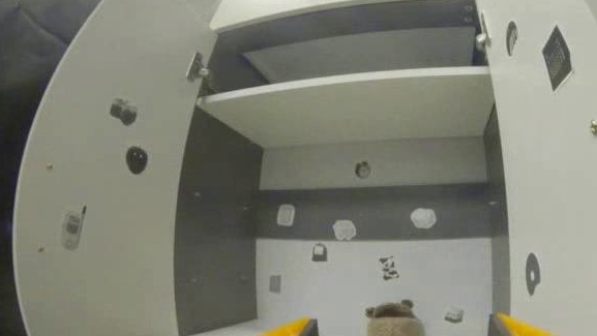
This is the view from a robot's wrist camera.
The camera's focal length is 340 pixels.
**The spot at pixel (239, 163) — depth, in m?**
0.697 m

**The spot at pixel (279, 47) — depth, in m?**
0.646 m

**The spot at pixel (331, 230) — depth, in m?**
0.669 m

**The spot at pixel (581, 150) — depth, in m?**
0.130 m

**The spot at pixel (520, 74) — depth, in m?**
0.232 m

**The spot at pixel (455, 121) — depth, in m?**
0.543 m

